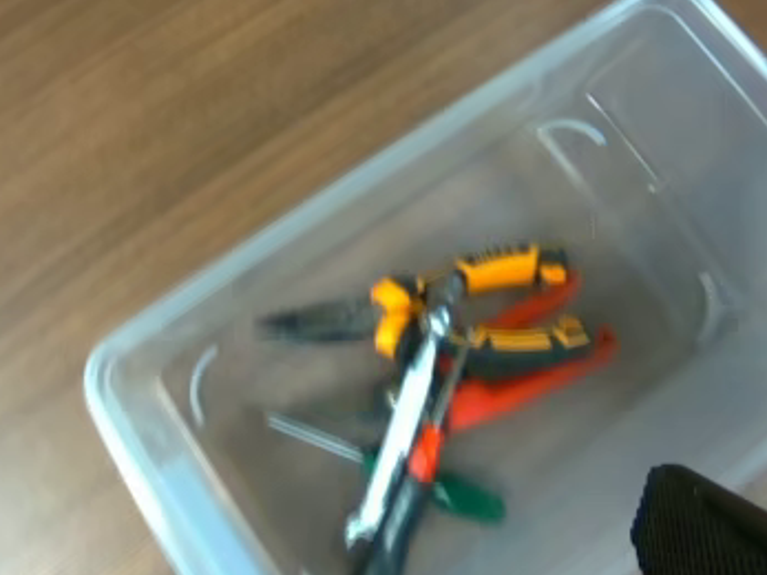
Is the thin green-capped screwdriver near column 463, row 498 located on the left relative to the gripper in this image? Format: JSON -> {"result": false}
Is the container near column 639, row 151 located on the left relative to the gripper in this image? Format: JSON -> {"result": false}
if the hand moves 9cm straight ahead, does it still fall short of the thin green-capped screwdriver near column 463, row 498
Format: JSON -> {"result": true}
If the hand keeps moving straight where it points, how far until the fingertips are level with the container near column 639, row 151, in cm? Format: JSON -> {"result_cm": 31.2}
